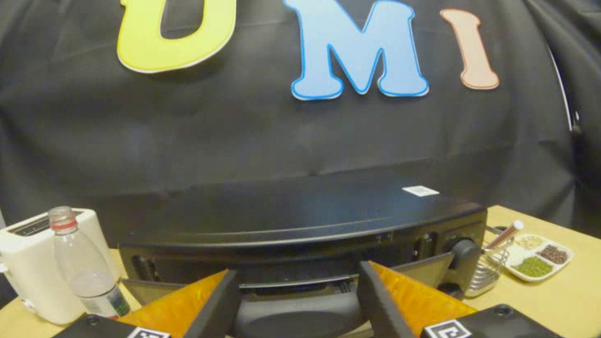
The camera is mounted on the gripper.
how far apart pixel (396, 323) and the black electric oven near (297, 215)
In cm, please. 17.9
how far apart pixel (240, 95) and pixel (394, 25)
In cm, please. 46.8
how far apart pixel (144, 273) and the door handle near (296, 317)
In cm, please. 16.2
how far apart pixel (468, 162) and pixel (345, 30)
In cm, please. 53.0
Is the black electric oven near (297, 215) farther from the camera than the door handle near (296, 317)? Yes
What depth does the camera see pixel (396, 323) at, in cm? 7.9
